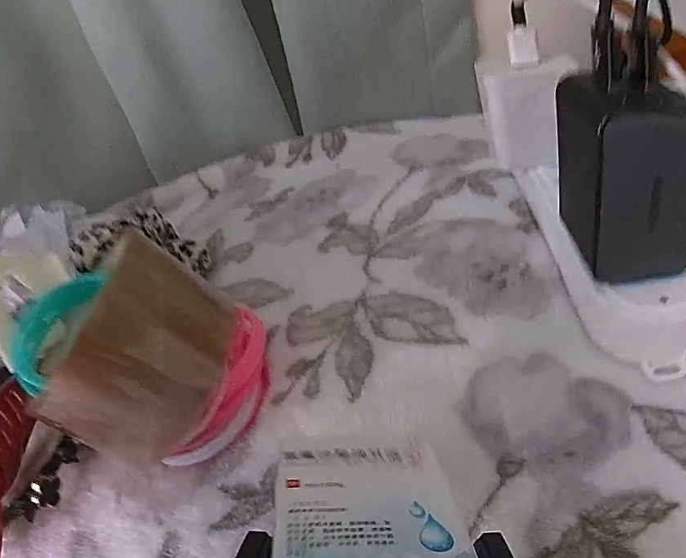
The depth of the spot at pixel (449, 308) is 20.9cm.
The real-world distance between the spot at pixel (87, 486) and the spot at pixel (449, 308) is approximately 18.4cm.
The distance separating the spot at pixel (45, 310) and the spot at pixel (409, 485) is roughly 16.3cm.
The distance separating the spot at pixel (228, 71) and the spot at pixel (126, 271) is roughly 18.7cm.
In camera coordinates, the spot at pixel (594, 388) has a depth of 16.1cm.
